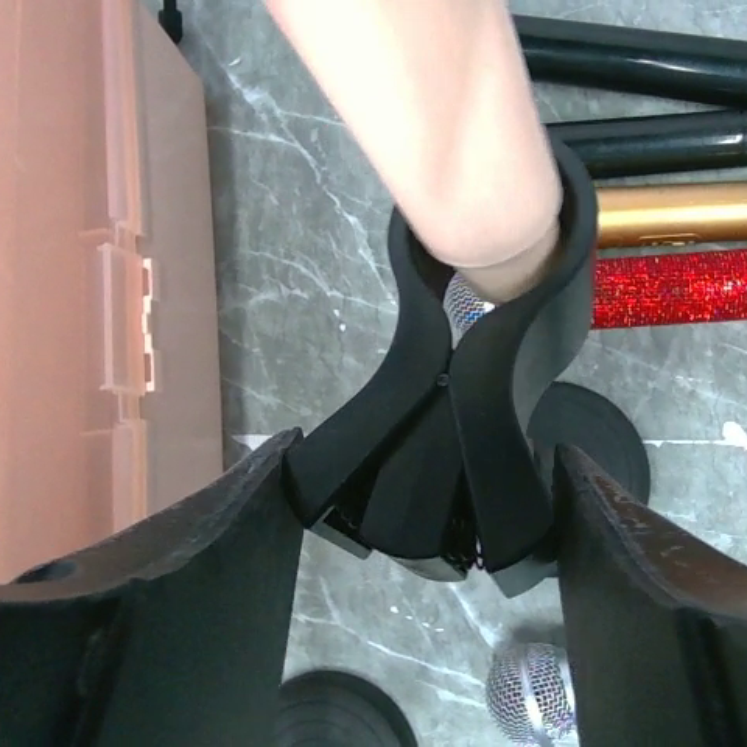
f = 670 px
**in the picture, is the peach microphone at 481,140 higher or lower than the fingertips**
higher

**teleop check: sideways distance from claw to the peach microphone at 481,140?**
0.9 centimeters to the right

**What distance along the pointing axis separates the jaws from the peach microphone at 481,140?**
1.8 centimeters

